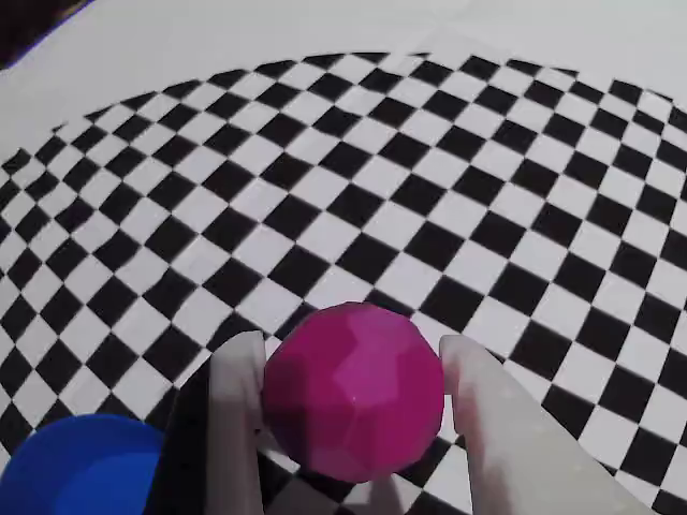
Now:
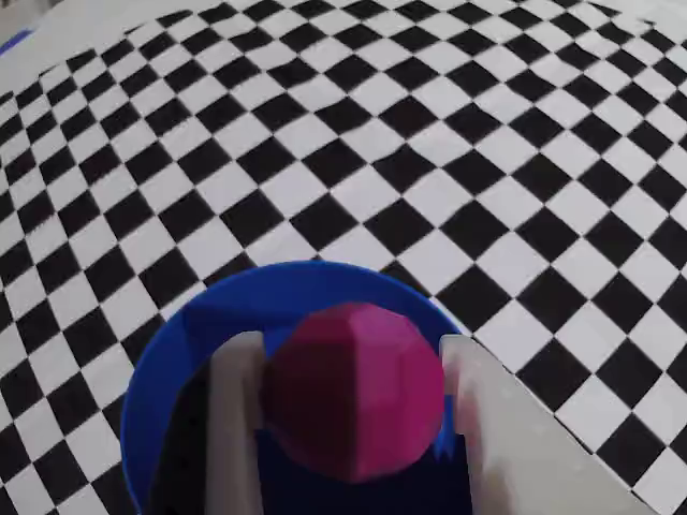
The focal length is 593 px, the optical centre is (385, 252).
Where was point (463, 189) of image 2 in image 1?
[224, 302]
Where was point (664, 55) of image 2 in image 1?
[439, 87]
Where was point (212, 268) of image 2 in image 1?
[39, 417]
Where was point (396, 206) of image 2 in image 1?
[168, 333]
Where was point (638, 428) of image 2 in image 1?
[431, 504]
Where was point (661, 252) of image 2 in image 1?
[436, 317]
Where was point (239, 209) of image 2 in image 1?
[50, 359]
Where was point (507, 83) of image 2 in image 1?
[263, 175]
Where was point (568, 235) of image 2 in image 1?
hidden
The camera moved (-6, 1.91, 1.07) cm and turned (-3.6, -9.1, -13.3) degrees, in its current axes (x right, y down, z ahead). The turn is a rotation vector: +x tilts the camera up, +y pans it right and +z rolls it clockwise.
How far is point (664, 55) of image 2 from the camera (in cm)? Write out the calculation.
In image 1: (439, 87)
Lens distortion: too large to triangulate
Depth ≈ 28.1 cm
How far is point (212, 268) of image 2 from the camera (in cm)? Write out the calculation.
In image 1: (39, 417)
Lens distortion: too large to triangulate
Depth ≈ 21.5 cm
